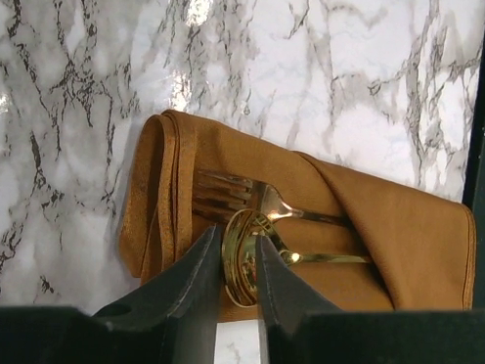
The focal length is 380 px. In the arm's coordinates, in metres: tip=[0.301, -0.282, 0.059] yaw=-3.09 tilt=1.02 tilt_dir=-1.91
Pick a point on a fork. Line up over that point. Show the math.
Fork: at (220, 194)
Going straight down, the gripper lands at: (197, 238)
Offset right in the image ≈ 0.006 m
Offset up in the image ≈ 0.020 m
Image right, in the arm's axes = (cos(yaw), sin(yaw)) = (cos(-3.09), sin(-3.09)) = (-0.999, -0.052)
Image up, in the arm's axes = (-sin(yaw), cos(yaw)) = (0.052, -0.999)
Move = offset right × image right + offset up × image up = 0.006 × (-0.999, -0.052) + 0.020 × (0.052, -0.999) = (-0.005, -0.020) m
New position = tip + move = (0.301, -0.282) + (-0.005, -0.020) = (0.296, -0.302) m
Distance to move = √((-0.005)² + (-0.020)²) = 0.021 m
Lined up to begin with (within 0.02 m)? 0.021 ≥ 0.02, so no
